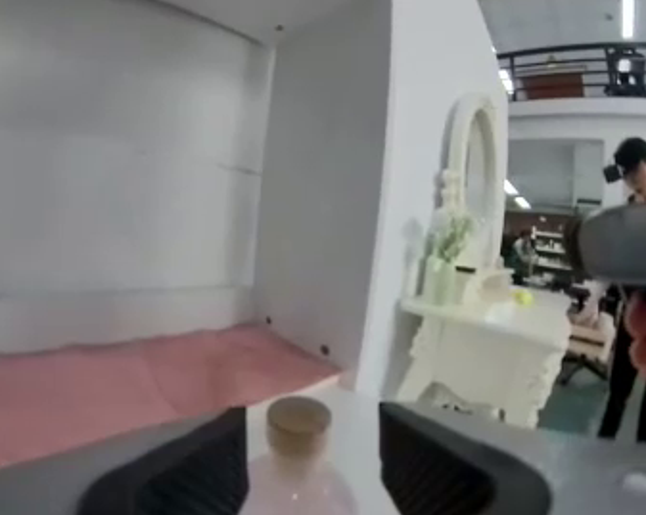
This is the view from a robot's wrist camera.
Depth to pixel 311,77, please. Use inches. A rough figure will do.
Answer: about 18 inches
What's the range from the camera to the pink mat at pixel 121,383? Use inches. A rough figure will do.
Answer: about 11 inches
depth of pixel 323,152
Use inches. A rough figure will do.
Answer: about 18 inches
